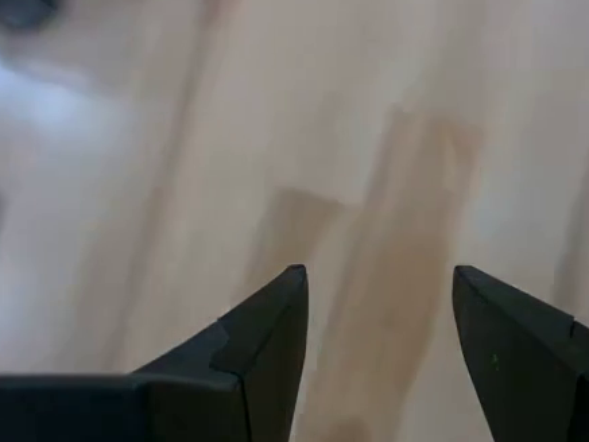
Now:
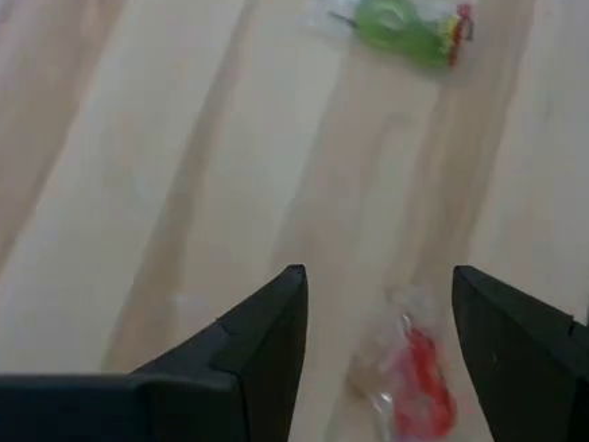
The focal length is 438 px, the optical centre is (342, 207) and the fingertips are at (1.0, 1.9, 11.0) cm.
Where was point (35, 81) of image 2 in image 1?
[411, 231]
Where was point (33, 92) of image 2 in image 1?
[410, 244]
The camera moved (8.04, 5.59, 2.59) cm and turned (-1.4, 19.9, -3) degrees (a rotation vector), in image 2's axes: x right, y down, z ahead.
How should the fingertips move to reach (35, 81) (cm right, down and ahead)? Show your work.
In image 1: (411, 231)
Lens distortion: small
Without the rotation = (411, 231) rotated by (1.4, -19.9, 3) degrees = (256, 220)
Parallax in x = 256 - 35 = 221 px
Pixels from centre = 256 - 342 = -86 px
Depth = (focal length * move right - pixels from centre * move ahead) / parallax = (438 * 8.04 - (-86) * 2.59) / 221 = (3521.52 - (-222.74)) / 221 = 3744.26 / 221 = 16.9 cm
Right of the camera ~ -12.0 cm
Down from the camera ~ -4.9 cm
Offset = (right, down, depth) - fingertips = (-12.0, -4.9, 16.9) - (1.0, 1.9, 11.0) = (-13.0, -6.8, 5.9) cm
Would closing now pinch that exact spot? no
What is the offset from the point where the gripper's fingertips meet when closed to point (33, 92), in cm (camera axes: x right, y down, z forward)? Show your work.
In image 1: (410, 244)
Lens distortion: small
Without the rotation = (410, 244) rotated by (1.4, -19.9, 3) degrees = (255, 233)
Parallax in x = 255 - 33 = 222 px
Pixels from centre = 255 - 342 = -87 px
Depth = (focal length * move right - pixels from centre * move ahead) / parallax = (438 * 8.04 - (-87) * 2.59) / 222 = (3521.52 - (-225.33)) / 222 = 3746.85 / 222 = 16.9 cm
Right of the camera ~ -12.1 cm
Down from the camera ~ -4.5 cm
Offset = (right, down, depth) - fingertips = (-12.1, -4.5, 16.9) - (1.0, 1.9, 11.0) = (-13.1, -6.4, 5.9) cm
Would closing now pinch that exact spot? no
